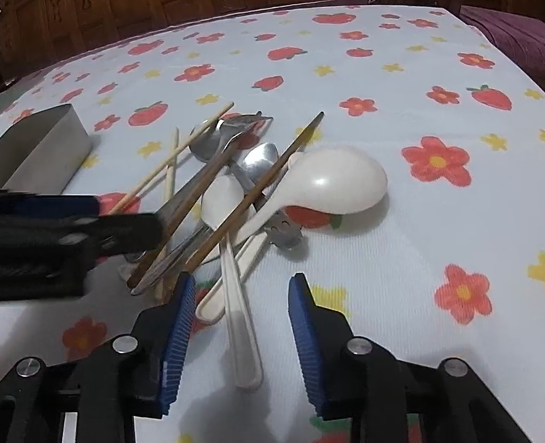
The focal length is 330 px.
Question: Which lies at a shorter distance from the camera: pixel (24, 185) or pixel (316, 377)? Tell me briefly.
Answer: Pixel (316, 377) is the nearer one.

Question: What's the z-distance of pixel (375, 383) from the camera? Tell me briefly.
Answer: Roughly 6.7 cm from the viewpoint.

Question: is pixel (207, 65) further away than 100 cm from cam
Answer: no

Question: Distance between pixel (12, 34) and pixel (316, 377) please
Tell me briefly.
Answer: Approximately 220.5 cm.

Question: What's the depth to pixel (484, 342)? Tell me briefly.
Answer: Approximately 13.2 cm.

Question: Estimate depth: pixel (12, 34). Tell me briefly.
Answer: The camera is 122.3 cm from pixel (12, 34).

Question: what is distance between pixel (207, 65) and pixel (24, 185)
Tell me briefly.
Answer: Approximately 30.0 cm.

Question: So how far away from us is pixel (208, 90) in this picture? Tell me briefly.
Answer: 35.5 cm, roughly.

